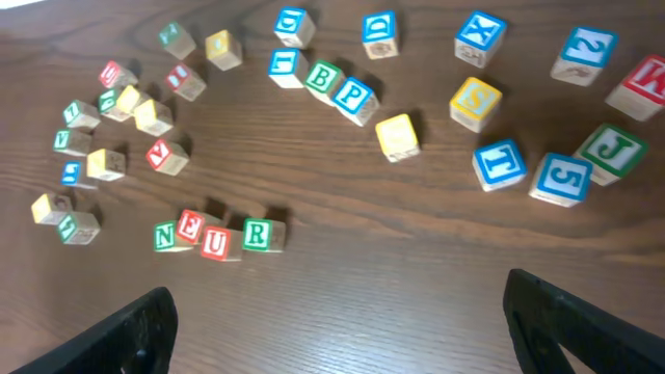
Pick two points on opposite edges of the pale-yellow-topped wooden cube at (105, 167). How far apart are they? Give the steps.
True size ≈ 4.0 cm
Opposite edges: (105, 150), (105, 180)
Size in the image = 180 - 150 = 30 px
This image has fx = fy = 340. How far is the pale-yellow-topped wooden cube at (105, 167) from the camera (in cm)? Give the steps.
Distance = focal length * true size / size in the image = 340 * 4.0 / 30 = 45.3 cm
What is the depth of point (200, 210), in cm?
39.0
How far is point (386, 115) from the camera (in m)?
0.333
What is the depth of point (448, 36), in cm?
32.8
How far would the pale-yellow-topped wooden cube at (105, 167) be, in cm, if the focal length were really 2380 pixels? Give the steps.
Distance = focal length * true size / size in the image = 2380 * 4.0 / 30 = 317.3 cm
